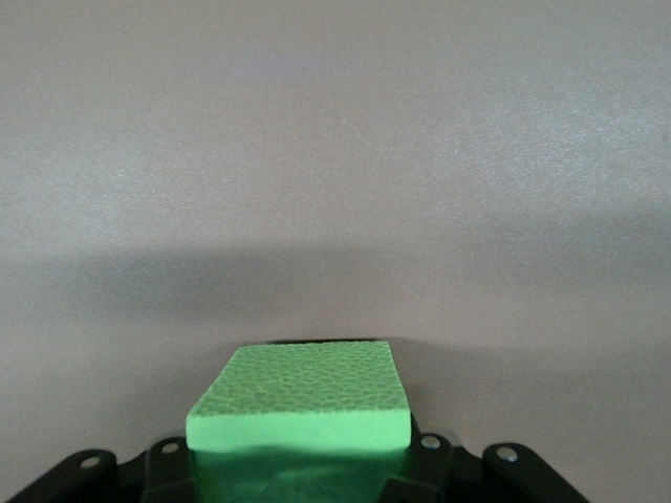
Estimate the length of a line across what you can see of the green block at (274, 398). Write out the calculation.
True span ~ 5.9 cm
Endpoints: (200, 398), (406, 398)
Apparent span = 406 - 200 = 206 px
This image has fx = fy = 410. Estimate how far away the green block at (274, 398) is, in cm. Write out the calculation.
Depth = focal length * true span / apparent span = 410 * 5.9 / 206 = 11.7 cm
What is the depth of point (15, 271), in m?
0.18
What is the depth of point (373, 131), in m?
0.17
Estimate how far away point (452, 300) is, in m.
0.17
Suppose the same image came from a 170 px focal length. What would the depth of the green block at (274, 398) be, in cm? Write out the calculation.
Depth = focal length * true span / apparent span = 170 * 5.9 / 206 = 4.9 cm
